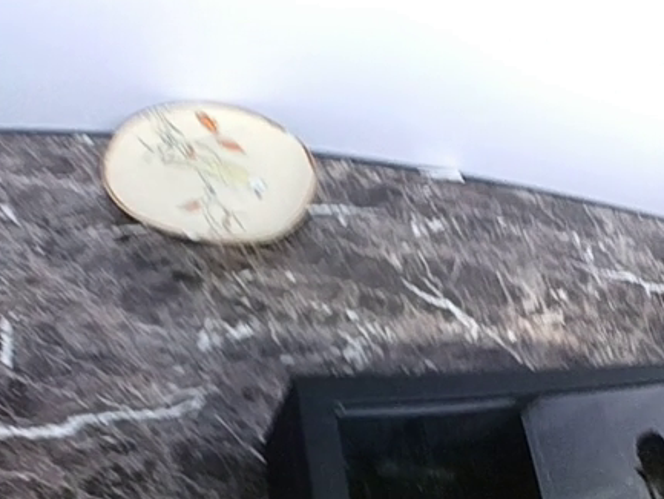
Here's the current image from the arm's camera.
### ok so the surface at (246, 238) and the surface at (118, 442), which one is further away from the camera in this shot
Use a full sentence.
Checking the surface at (246, 238) against the surface at (118, 442), the farther from the camera turns out to be the surface at (246, 238).

### How far does the surface at (339, 455) sit from the surface at (118, 442) (millimeters)? A rough figure will do. Use a full sentence.
The distance of the surface at (118, 442) from the surface at (339, 455) is about 156 mm.

### which is nearer, the surface at (261, 62) or the surface at (450, 186)
Use a full sentence.
Of the surface at (261, 62) and the surface at (450, 186), the camera is closer to the surface at (261, 62).

### What's the difference between how far the surface at (276, 66) is and how far the surface at (339, 455) is from the camera (millimeters)? A rough figure will do. Use a full sentence.
The surface at (276, 66) is farther from the camera than the surface at (339, 455) by 262 mm.

